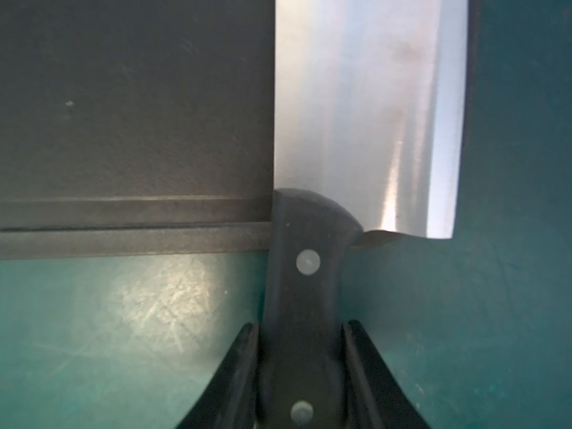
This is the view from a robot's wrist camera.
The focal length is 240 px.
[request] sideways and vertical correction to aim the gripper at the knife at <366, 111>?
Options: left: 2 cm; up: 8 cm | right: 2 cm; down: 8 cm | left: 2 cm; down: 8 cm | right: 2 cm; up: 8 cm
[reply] right: 2 cm; up: 8 cm
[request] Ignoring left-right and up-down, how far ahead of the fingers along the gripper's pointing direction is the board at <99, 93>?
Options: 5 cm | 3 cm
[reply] 3 cm
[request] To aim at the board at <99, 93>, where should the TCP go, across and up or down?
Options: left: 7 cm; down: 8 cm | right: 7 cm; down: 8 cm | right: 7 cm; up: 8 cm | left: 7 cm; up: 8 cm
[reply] left: 7 cm; up: 8 cm
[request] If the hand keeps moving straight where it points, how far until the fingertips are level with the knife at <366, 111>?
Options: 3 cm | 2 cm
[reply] 3 cm
